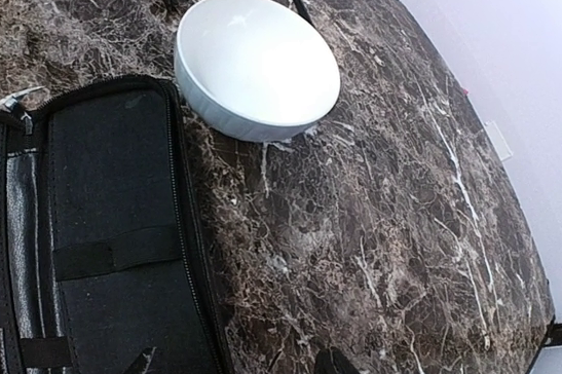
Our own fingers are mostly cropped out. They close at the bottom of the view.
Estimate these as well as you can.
Where's the black case located at (70, 319) relative to the claw, left or right? Answer in a sentence. -> To center on the black case located at (70, 319), the arm must translate left.
Is the strap located at (152, 245) at a distance of less than 6.3 cm from the tips of the gripper fingers? -> No
alignment move for the bowl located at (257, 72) (cm)? Answer in a sentence. -> Aiming the tool tip at the bowl without moving forward requires 1.2 cm to the right and 5.3 cm up.
For this image, determine the depth of the bowl. Report lengths in cm. Answer in a sentence. -> The range from the camera to the bowl is 27.1 cm.
Along the line the hand is pointing, how far ahead of the fingertips does the black case located at (70, 319) lie (cm)? Answer in a sentence. -> The remaining forward travel before the fingers are even with the black case located at (70, 319) is 6.1 cm.
